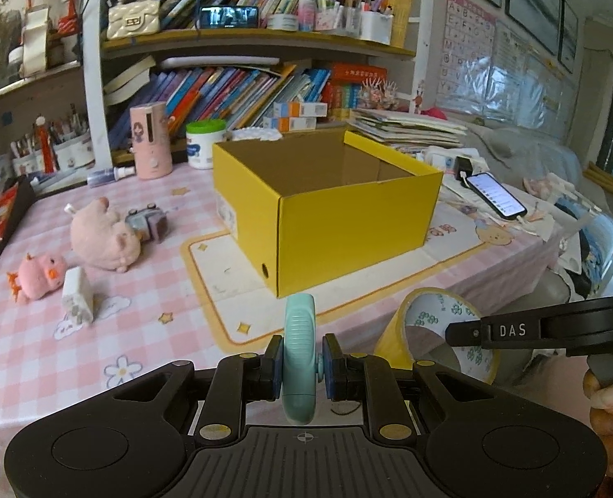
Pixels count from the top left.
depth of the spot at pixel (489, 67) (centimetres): 139
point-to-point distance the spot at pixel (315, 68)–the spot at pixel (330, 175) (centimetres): 57
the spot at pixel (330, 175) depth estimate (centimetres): 55
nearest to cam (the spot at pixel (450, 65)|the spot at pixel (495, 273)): spot at pixel (495, 273)
